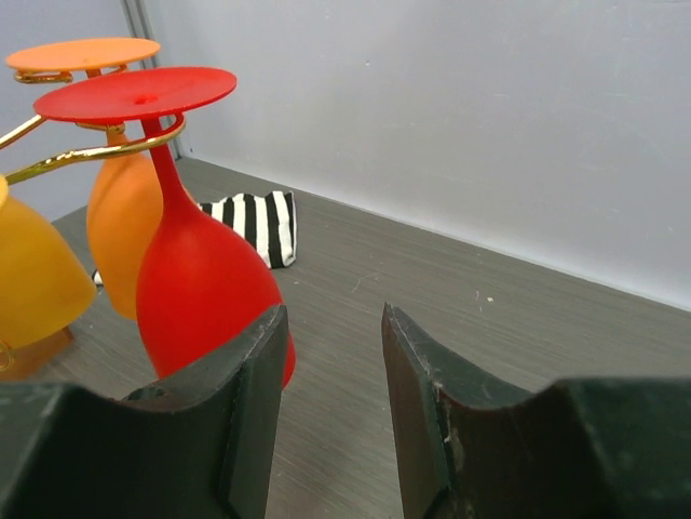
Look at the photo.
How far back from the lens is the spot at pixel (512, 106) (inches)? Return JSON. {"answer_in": 21.4}
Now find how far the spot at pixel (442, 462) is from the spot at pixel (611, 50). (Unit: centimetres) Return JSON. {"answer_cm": 55.4}
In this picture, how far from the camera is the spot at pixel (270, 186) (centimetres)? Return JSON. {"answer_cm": 81.5}
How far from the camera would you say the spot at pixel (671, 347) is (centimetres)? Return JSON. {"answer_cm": 48.5}
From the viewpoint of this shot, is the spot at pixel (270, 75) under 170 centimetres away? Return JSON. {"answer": true}
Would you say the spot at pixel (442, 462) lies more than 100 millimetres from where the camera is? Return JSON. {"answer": false}
